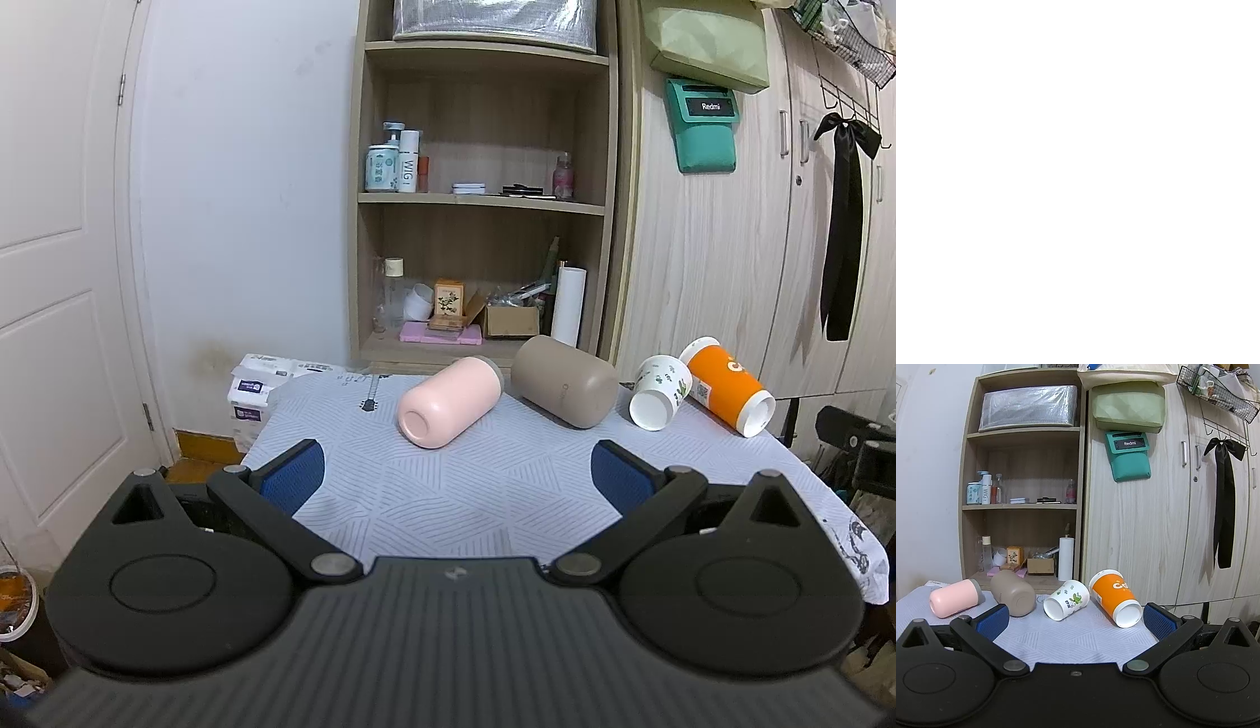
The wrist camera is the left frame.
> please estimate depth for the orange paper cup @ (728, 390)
42.3 cm
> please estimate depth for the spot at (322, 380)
50.2 cm
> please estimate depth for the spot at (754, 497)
6.8 cm
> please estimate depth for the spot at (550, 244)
100.3 cm
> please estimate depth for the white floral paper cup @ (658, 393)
41.0 cm
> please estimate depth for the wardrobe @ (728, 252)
66.7 cm
